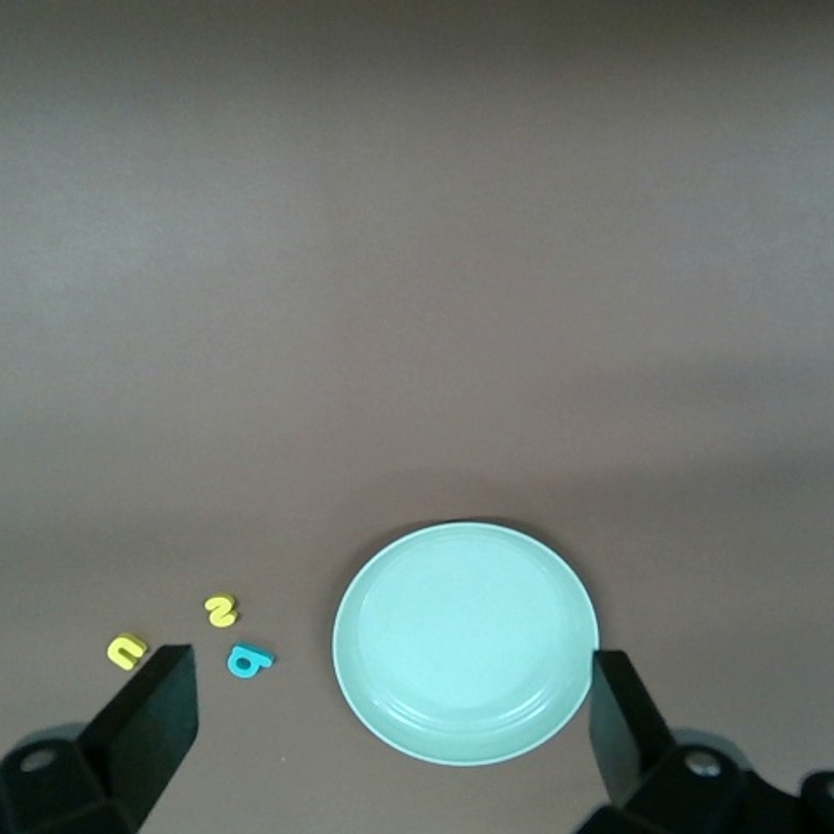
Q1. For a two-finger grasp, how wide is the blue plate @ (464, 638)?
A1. About 196 mm, judging by the image.

